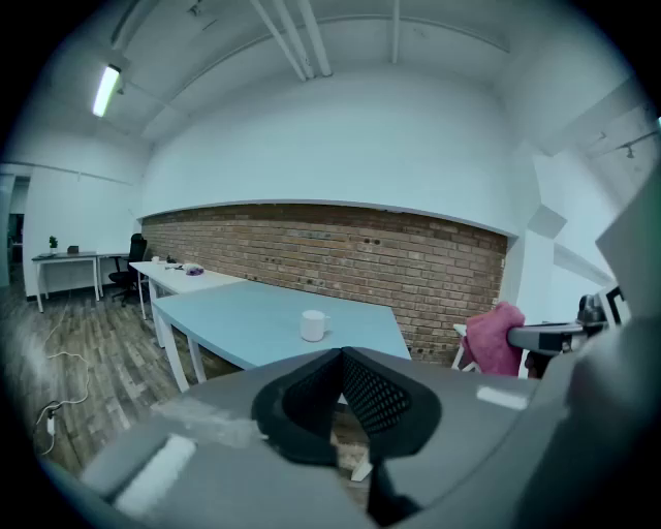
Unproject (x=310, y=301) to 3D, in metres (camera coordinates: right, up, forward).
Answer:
(-0.126, -0.172, 0.825)

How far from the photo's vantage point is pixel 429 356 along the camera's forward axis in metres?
0.947

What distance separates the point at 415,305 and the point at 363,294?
14.00 inches

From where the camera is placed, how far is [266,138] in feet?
2.955

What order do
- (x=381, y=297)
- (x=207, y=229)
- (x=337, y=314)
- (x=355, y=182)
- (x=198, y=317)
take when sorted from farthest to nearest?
(x=207, y=229)
(x=381, y=297)
(x=355, y=182)
(x=337, y=314)
(x=198, y=317)

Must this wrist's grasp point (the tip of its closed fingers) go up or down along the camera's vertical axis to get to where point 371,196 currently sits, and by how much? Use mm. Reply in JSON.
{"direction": "up", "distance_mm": 460}

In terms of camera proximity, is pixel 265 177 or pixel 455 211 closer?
pixel 455 211

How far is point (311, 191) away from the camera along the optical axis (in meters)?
0.881

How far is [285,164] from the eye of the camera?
89.5 centimetres

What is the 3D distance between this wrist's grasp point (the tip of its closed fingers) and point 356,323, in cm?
55.4

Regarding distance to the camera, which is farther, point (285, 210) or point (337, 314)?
point (285, 210)

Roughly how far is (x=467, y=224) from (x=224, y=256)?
1.854 metres

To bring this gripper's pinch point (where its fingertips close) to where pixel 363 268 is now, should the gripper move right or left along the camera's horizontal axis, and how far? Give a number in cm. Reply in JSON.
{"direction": "right", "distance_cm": 18.2}

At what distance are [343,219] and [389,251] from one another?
0.361 m

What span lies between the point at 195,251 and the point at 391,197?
1905mm

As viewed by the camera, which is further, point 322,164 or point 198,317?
point 322,164

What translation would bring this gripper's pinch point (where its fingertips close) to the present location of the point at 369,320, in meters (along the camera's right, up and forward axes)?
(0.150, -0.176, 0.554)

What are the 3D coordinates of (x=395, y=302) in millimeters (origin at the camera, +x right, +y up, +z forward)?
(400, -215, 966)

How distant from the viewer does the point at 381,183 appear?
78.9cm

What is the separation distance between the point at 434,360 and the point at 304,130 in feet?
6.136

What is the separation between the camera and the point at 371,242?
3.150 ft

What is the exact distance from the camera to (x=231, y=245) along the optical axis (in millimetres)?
1215

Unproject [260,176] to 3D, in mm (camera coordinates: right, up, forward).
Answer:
(-514, 659, 945)

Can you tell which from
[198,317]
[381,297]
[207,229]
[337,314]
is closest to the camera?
[198,317]

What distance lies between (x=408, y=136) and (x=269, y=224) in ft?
3.667

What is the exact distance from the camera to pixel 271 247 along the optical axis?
3.692 ft

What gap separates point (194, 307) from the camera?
51.3 cm
